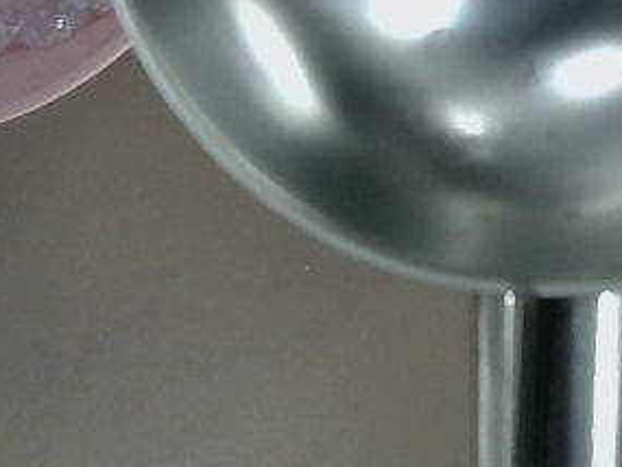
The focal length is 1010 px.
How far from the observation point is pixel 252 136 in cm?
12.5

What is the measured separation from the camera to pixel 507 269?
115 millimetres

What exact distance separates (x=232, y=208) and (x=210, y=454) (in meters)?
0.099

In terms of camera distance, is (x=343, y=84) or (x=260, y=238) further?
(x=260, y=238)

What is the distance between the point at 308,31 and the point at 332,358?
264 mm

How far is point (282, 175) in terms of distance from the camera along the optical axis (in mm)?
123

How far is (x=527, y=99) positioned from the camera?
0.420 feet

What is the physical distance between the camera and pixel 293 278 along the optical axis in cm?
37.5

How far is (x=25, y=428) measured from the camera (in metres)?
0.401

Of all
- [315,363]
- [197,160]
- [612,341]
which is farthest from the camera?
[315,363]

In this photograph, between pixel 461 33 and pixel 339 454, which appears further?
pixel 339 454

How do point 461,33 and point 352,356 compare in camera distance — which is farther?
point 352,356

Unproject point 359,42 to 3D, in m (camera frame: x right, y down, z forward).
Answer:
(0.006, -0.025, 0.131)

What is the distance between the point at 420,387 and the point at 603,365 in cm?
27.5

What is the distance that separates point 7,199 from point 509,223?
28.2 cm

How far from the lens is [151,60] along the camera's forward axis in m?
0.123

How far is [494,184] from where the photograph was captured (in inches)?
4.88

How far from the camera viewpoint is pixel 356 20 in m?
0.132

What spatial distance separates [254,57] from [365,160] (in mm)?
20

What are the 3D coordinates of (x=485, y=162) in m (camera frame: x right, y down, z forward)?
(0.022, -0.009, 0.126)

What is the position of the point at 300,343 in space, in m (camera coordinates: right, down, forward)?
(-0.004, 0.040, 0.384)

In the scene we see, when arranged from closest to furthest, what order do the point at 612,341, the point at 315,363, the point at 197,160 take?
the point at 612,341 < the point at 197,160 < the point at 315,363
